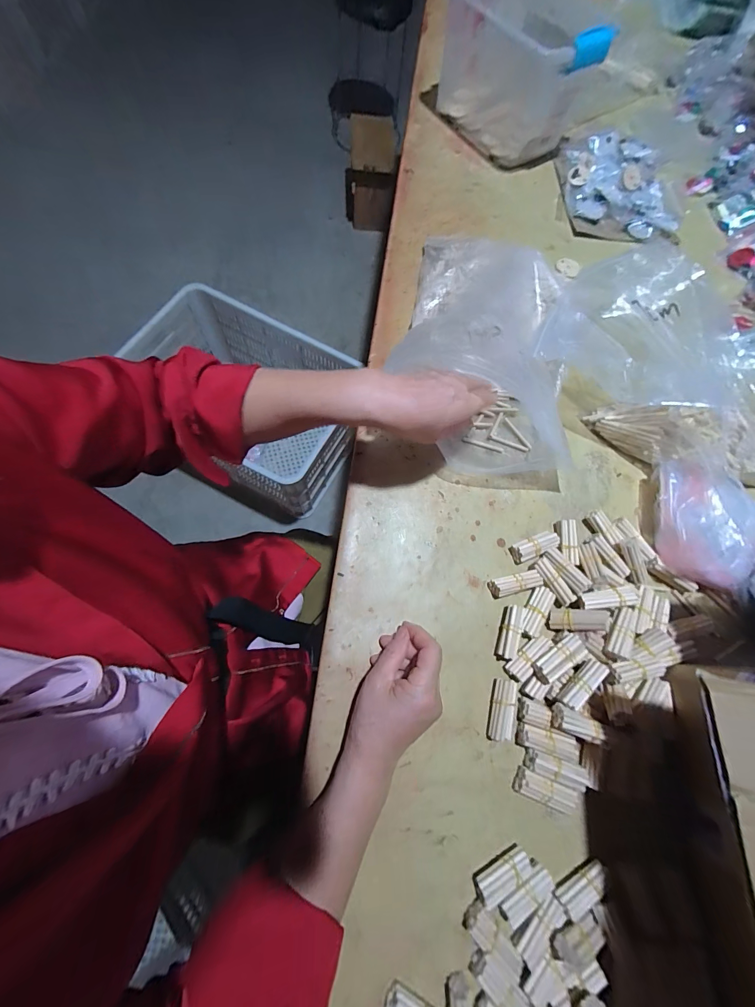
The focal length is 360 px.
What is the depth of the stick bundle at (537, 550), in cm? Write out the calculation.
Edge pixels: (511, 557), (559, 539)
Physical size ≈ 6.1 cm
Size in the image = √((559 − 511)² + (557 − 539)²) = 51 px
Depth = focal length × physical size ÷ size in the image = 360 × 6.1 ÷ 51 = 43.1 cm
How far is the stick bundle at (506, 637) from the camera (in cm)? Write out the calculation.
Edge pixels: (515, 605), (503, 662)
Physical size ≈ 6.3 cm
Size in the image = √((515 − 503)² + (662 − 605)²) = 58 px
Depth = focal length × physical size ÷ size in the image = 360 × 6.3 ÷ 58 = 39.1 cm
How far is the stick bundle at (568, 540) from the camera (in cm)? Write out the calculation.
Edge pixels: (569, 519), (573, 565)
Physical size ≈ 5.6 cm
Size in the image = √((573 − 569)² + (565 − 519)²) = 46 px
Depth = focal length × physical size ÷ size in the image = 360 × 5.6 ÷ 46 = 43.8 cm
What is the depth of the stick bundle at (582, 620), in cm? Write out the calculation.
Edge pixels: (548, 619), (610, 622)
Physical size ≈ 6.7 cm
Size in the image = √((610 − 548)² + (622 − 619)²) = 62 px
Depth = focal length × physical size ÷ size in the image = 360 × 6.7 ÷ 62 = 38.9 cm
